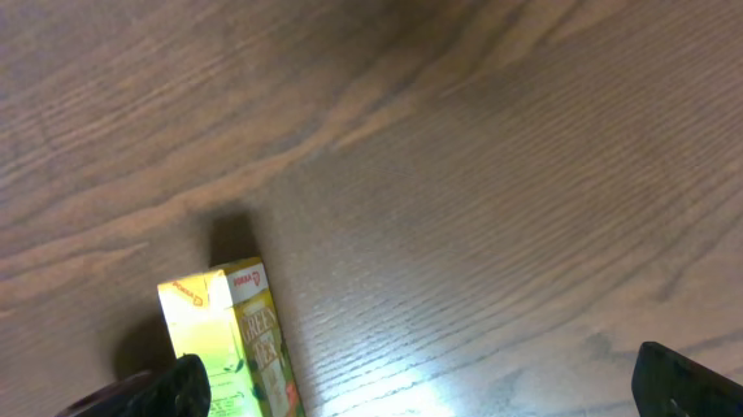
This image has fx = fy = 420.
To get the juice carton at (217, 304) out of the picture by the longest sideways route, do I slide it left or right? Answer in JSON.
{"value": "right"}
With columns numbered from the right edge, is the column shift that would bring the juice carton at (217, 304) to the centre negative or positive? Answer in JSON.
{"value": "negative"}
